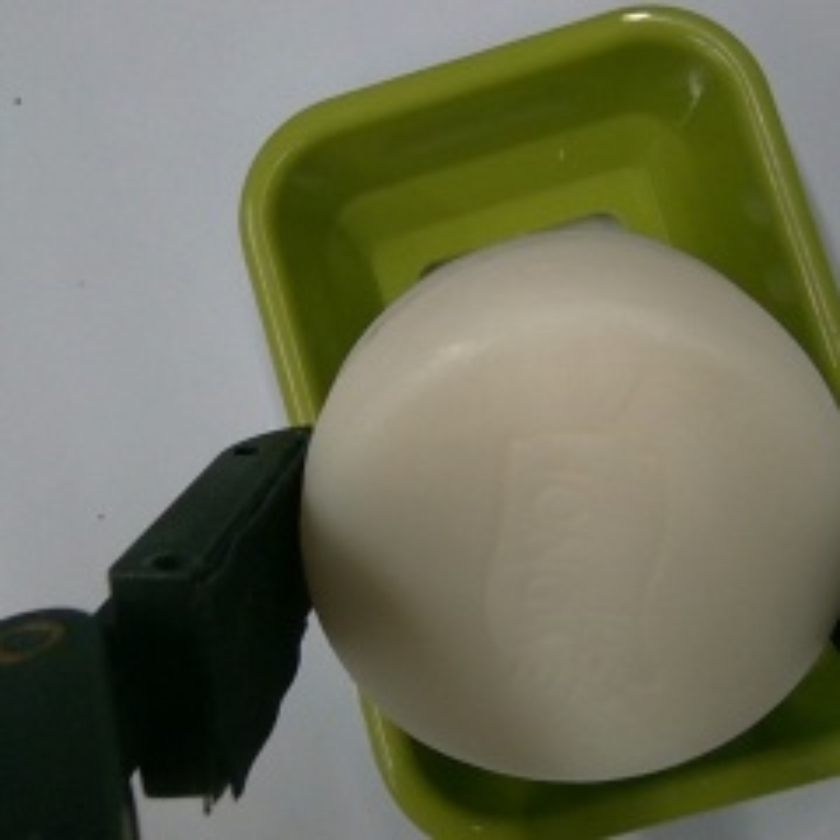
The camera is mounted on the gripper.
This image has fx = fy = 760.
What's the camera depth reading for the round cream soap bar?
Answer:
approximately 75 mm
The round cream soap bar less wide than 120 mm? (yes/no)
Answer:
yes
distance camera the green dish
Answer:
approximately 141 mm
